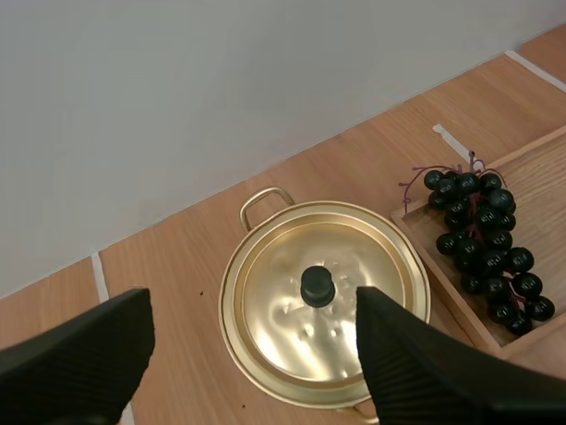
- How far back from the lens is the lid @ 321,302?
[1] 0.17 m
[2] 0.10 m
[3] 0.28 m
- 3
- How far does the camera sit from the spot at pixel 372,80?
[1] 0.67 m
[2] 0.42 m
[3] 0.26 m
[4] 0.16 m
- 2
- Compare the depth of the spot at pixel 165,356 and the spot at pixel 258,188. Which is farther?
[1] the spot at pixel 165,356
[2] the spot at pixel 258,188
- 2
- Camera-to-spot at pixel 37,170 range?
[1] 0.33 m
[2] 0.15 m
- 1
